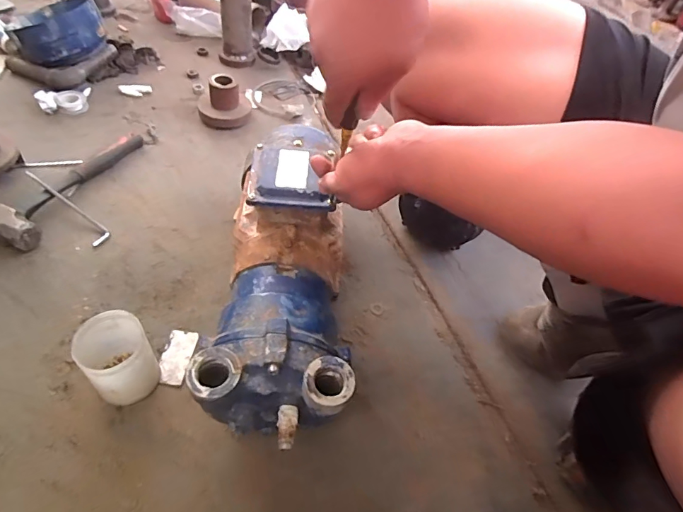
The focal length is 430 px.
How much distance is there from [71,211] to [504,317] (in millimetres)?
733

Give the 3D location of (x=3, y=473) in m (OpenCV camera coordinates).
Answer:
(-0.378, 0.243, 0.480)

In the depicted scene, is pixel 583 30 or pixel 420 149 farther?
pixel 583 30

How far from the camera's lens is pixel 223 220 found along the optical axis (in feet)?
2.555

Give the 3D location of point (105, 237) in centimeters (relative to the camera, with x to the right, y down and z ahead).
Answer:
(-38.8, -3.0, 70.7)

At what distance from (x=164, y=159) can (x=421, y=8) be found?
67.2 cm

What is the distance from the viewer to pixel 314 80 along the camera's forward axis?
44.41 inches

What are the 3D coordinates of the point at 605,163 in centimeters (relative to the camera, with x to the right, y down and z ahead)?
(15.1, -5.3, 24.5)

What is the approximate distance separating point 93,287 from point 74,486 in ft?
0.918

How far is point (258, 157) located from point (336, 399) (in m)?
0.317

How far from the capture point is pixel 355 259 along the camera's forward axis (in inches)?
29.99

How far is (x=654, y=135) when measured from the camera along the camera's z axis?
24.6cm

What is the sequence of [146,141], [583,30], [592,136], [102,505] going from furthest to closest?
[146,141] > [102,505] > [583,30] > [592,136]

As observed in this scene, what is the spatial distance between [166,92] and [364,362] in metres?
0.819

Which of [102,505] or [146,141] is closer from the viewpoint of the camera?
[102,505]

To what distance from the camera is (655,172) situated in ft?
0.742

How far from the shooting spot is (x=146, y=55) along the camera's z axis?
1089mm

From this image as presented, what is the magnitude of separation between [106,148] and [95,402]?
1.658 feet

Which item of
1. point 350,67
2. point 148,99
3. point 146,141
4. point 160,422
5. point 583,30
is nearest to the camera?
point 350,67

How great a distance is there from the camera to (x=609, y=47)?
427 millimetres

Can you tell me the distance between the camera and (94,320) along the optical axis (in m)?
0.514

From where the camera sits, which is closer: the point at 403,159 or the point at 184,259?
the point at 403,159

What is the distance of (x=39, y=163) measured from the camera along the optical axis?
78.8cm
